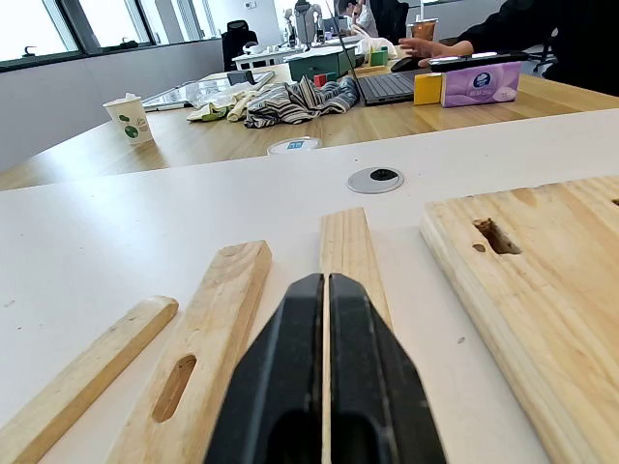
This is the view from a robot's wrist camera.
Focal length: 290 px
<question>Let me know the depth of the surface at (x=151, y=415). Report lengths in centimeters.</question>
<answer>12 cm</answer>
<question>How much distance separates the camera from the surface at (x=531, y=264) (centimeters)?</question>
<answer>15 cm</answer>
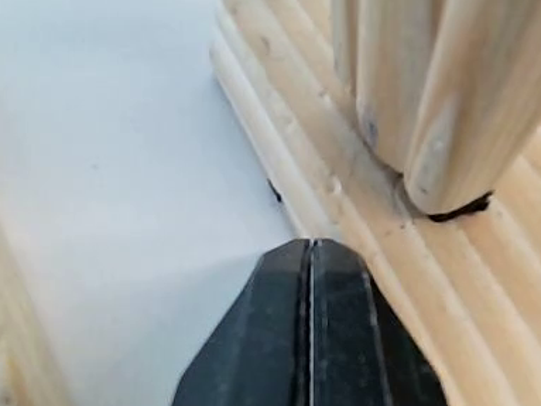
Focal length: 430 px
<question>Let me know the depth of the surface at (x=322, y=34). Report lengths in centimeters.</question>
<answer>12 cm</answer>
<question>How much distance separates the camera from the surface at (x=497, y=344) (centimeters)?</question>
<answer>9 cm</answer>
